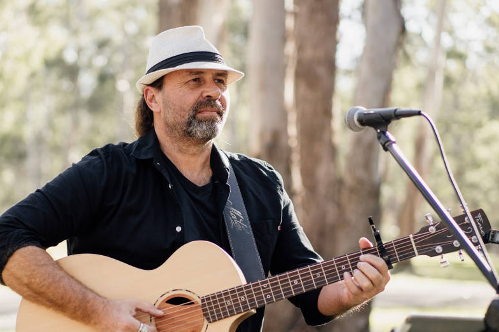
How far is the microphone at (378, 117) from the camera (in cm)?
290.4
